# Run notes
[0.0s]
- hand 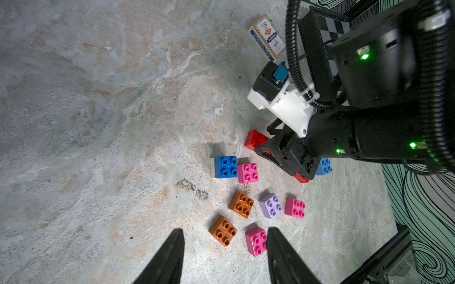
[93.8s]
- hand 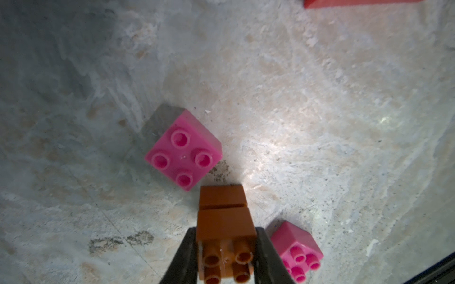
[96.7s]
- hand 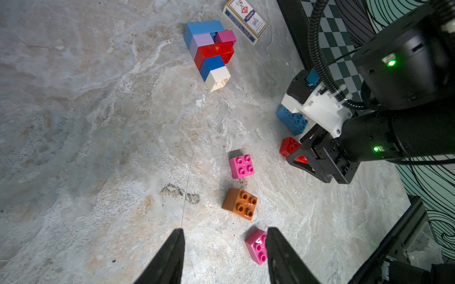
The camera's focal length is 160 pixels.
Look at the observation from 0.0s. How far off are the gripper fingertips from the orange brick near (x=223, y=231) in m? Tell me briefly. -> Estimated at 0.174 m.
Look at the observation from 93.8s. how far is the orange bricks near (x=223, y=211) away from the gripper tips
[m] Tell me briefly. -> Estimated at 0.015 m.
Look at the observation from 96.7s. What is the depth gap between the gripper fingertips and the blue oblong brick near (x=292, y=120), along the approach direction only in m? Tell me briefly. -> 0.244 m or so.
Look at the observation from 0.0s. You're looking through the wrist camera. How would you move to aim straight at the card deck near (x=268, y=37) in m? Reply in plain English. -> Needs 0.104 m to the right and 0.131 m up to point at the card deck near (x=268, y=37).
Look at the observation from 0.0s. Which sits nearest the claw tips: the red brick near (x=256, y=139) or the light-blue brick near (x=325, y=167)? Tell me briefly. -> That's the red brick.
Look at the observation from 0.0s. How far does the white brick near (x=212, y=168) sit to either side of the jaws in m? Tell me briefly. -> I'd say 0.021 m to the left.
